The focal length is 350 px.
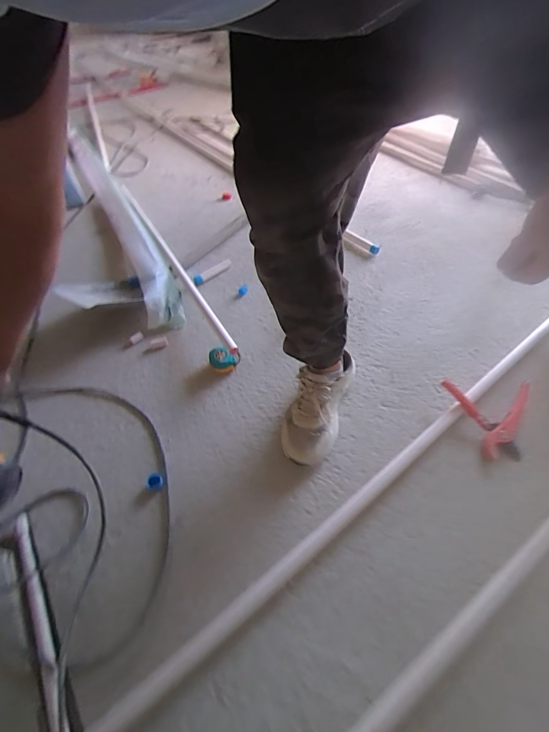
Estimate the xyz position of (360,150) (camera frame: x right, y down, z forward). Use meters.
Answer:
(0.107, -0.270, 0.441)

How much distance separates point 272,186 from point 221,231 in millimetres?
960

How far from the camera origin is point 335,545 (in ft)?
2.049

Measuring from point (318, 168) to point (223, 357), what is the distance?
1.721 ft

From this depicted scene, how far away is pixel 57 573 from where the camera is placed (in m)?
0.620

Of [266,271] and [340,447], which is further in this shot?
[340,447]

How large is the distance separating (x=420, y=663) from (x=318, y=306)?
0.556 meters

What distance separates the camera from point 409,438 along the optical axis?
74.4cm

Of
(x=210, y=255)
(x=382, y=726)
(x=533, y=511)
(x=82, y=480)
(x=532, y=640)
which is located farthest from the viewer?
(x=210, y=255)

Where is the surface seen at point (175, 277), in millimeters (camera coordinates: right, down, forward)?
(-301, -269, 1068)

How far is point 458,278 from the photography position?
1059 millimetres

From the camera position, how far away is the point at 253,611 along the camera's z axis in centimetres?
57.0

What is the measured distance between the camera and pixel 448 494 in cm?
67.5

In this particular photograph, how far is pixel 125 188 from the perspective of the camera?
1.539m

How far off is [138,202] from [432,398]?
135.4 cm

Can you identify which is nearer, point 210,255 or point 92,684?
point 92,684

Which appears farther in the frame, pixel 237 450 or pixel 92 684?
pixel 237 450

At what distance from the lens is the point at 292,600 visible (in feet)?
1.890

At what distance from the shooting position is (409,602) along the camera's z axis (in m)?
0.571

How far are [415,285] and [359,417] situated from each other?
505mm

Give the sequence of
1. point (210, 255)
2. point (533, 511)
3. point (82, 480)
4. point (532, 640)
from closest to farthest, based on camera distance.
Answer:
1. point (532, 640)
2. point (533, 511)
3. point (82, 480)
4. point (210, 255)

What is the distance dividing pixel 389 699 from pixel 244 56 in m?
0.828

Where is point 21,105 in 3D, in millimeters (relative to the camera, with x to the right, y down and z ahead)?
(-195, -201, 271)
